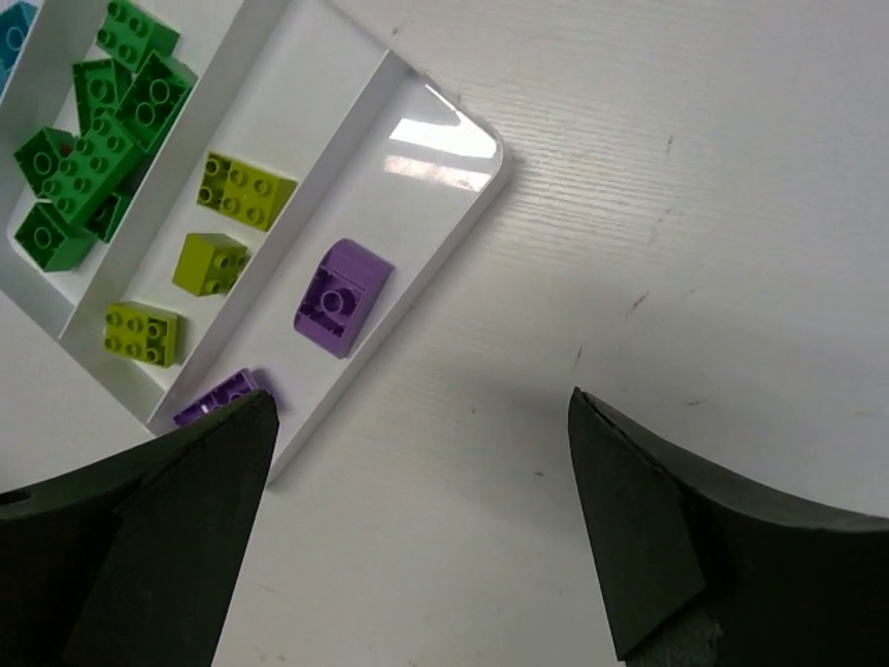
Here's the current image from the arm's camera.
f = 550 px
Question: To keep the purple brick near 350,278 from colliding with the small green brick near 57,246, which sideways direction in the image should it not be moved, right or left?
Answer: left

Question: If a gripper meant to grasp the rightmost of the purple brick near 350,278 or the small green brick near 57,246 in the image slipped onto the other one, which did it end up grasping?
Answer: the small green brick

